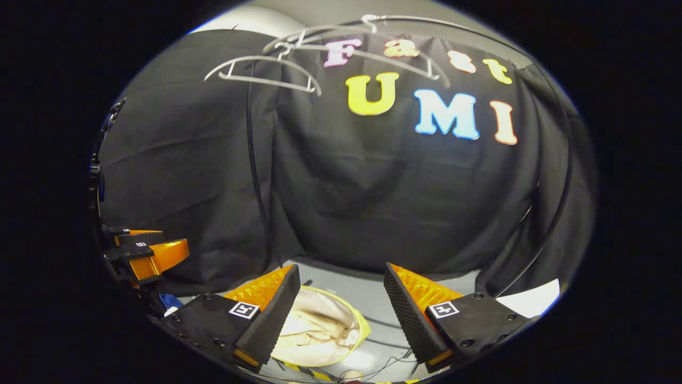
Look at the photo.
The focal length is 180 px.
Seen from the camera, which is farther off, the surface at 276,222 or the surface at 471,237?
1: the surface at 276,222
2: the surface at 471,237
1: the surface at 276,222
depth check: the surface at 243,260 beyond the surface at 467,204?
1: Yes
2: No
1: Yes
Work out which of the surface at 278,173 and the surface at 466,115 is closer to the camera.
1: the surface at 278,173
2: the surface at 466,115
2: the surface at 466,115
